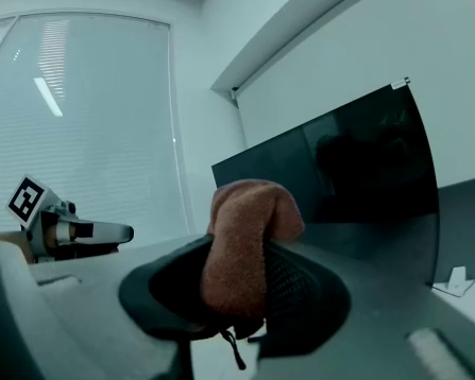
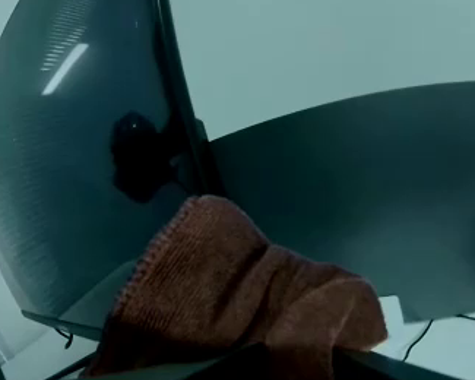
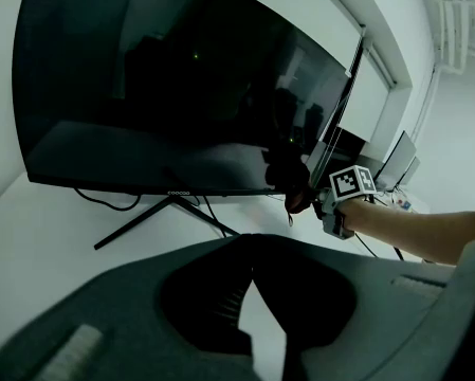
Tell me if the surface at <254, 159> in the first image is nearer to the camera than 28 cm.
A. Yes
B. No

B.

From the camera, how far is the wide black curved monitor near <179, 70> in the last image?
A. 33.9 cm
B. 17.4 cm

B.

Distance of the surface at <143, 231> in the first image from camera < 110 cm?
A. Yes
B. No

A.

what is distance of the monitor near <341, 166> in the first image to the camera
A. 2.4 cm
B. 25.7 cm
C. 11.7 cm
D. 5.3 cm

B.

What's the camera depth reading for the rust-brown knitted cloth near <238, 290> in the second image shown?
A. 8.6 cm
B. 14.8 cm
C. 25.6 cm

A.

